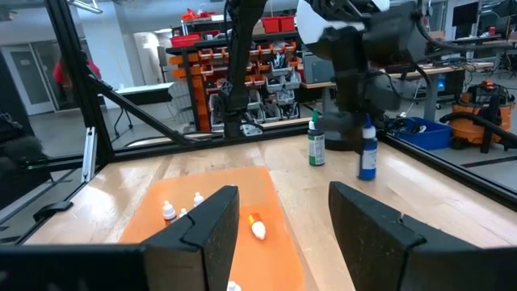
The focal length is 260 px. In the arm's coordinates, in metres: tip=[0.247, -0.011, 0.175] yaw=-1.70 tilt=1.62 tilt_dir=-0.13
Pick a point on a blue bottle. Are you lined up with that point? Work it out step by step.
Blue bottle: pixel (367, 151)
Going straight down, the gripper lands: below the picture
Gap right in the picture ≈ 0.169 m
Gap up in the picture ≈ 0.348 m
Picture right, in the arm's axes = (cos(yaw), sin(yaw)) = (cos(-1.70), sin(-1.70)) = (-0.129, -0.992)
Picture up, in the arm's axes = (-sin(yaw), cos(yaw)) = (0.992, -0.129)
Move = gap right × picture right + gap up × picture up = 0.169 × (-0.129, -0.992) + 0.348 × (0.992, -0.129) = (0.323, -0.213) m
New position = tip + move = (0.247, -0.011) + (0.323, -0.213) = (0.570, -0.224) m
Distance to move = √(0.323² + (-0.213)²) = 0.387 m
Lined up (within 0.02 m)? 0.387 ≥ 0.02, so no
